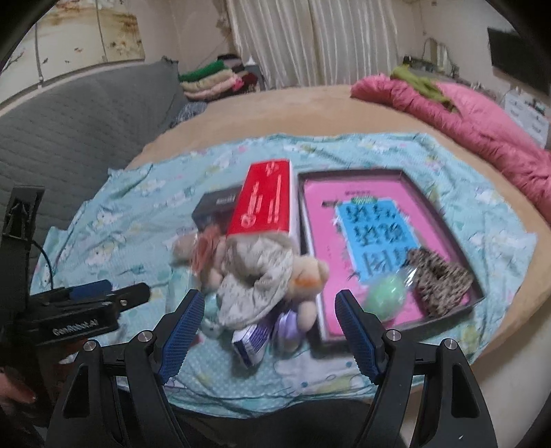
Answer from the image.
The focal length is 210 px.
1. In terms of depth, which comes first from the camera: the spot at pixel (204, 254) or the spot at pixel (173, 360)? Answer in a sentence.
The spot at pixel (173, 360) is in front.
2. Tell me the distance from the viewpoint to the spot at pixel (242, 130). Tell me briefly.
Depth: 0.739 m.
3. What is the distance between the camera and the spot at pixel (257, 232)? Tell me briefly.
Maybe 0.219 m.
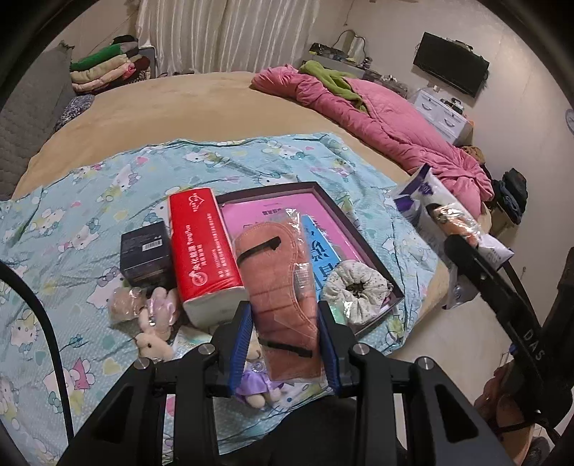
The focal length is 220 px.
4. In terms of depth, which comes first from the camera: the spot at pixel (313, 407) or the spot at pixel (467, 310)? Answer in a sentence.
The spot at pixel (313, 407) is in front.
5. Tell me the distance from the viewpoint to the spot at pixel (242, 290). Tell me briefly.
Depth: 0.235 m.
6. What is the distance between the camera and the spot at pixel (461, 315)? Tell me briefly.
Maybe 0.969 m.
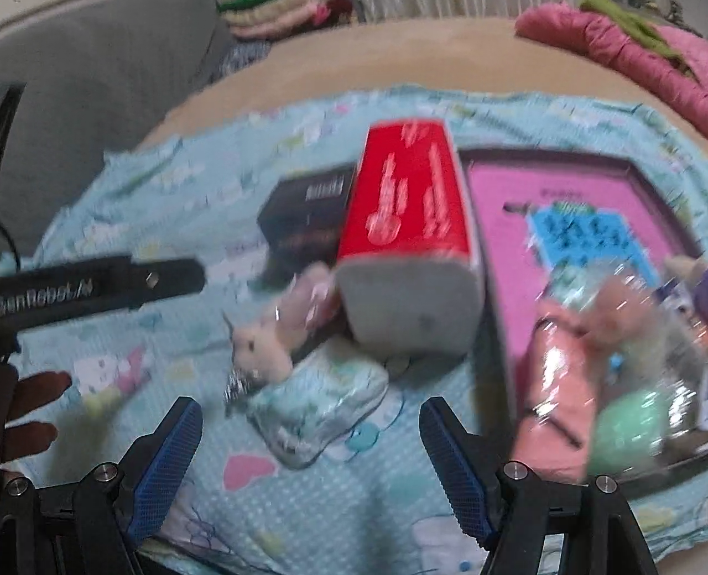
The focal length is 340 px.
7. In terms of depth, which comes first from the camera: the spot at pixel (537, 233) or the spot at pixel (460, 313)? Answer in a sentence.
The spot at pixel (460, 313) is in front.
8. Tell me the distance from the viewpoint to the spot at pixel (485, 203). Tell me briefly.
Depth: 0.291 m.
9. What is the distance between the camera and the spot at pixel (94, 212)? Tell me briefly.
Maybe 0.444 m.
